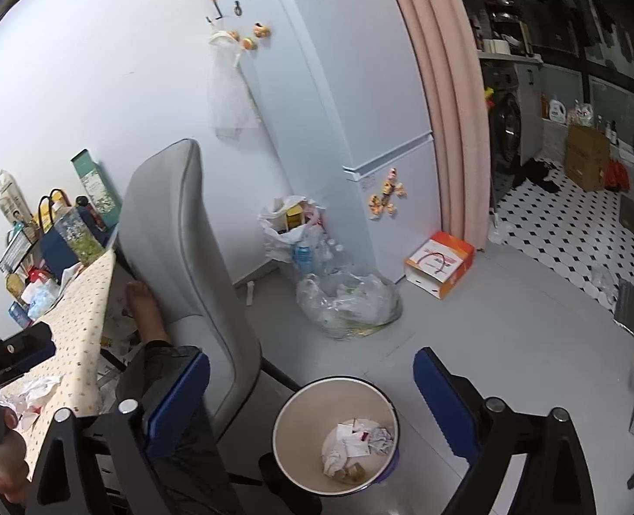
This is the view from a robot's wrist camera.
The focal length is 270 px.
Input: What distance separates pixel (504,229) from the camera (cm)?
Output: About 119.3 centimetres.
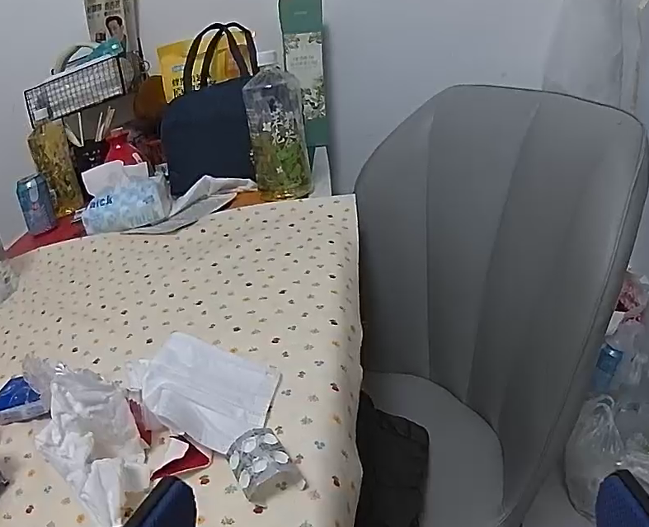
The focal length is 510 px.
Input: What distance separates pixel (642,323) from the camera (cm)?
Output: About 107.1 centimetres.
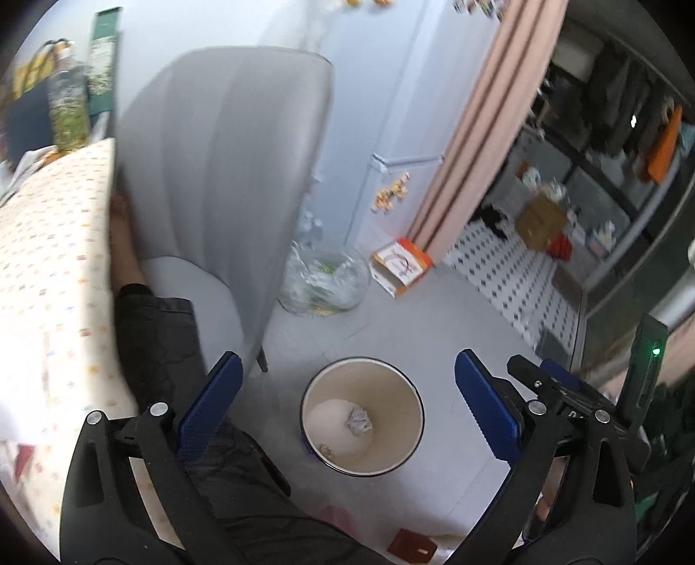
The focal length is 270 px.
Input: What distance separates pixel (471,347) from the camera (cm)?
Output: About 115.1 centimetres.
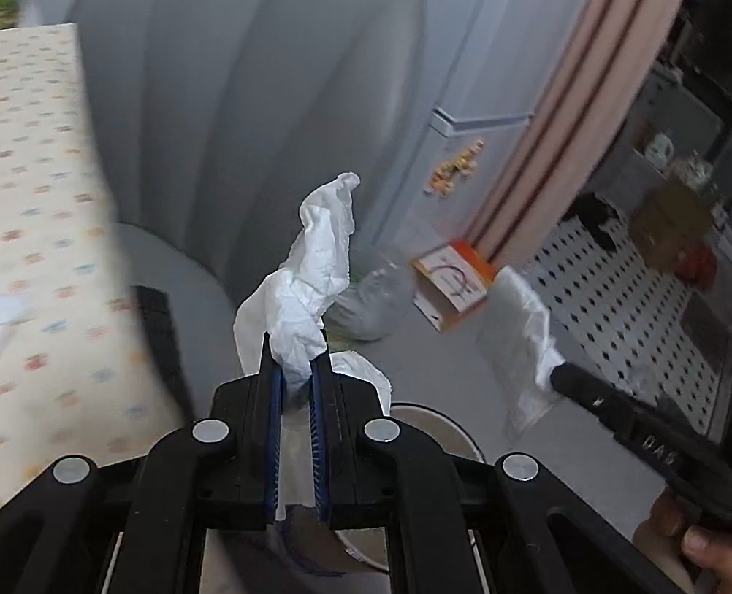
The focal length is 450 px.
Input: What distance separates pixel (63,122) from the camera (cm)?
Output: About 27.5 centimetres.
